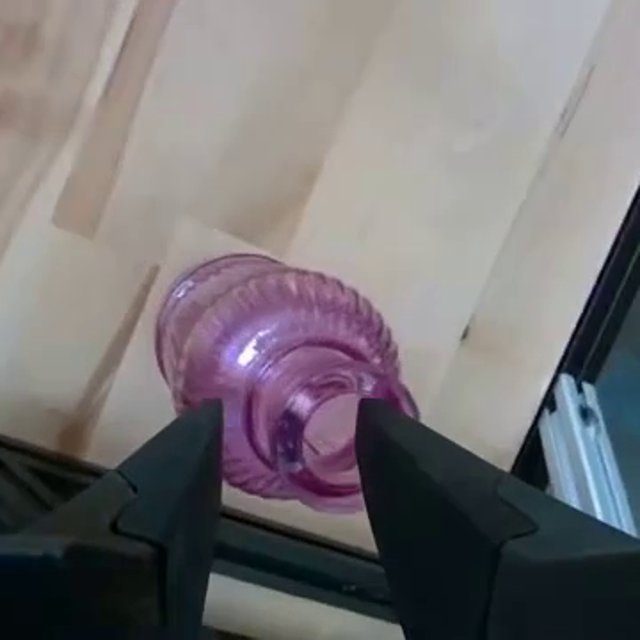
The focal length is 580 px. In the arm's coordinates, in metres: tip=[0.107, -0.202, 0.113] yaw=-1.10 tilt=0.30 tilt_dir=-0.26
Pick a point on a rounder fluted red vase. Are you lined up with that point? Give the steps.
Rounder fluted red vase: at (274, 345)
Going straight down, the gripper lands at: (285, 412)
Offset right in the picture ≈ 0.002 m
Offset up in the picture ≈ 0.011 m
Picture right, in the arm's axes = (cos(yaw), sin(yaw)) = (cos(-1.10), sin(-1.10)) = (0.454, -0.891)
Picture up, in the arm's axes = (-sin(yaw), cos(yaw)) = (0.891, 0.454)
Move = offset right × picture right + offset up × picture up = 0.002 × (0.454, -0.891) + 0.011 × (0.891, 0.454) = (0.011, 0.003) m
Target = tip + move = (0.107, -0.202) + (0.011, 0.003) = (0.118, -0.199) m
Length of the move = √(0.011² + 0.003²) = 0.011 m
Lined up (within 0.02 m)? 0.011 < 0.02, so yes
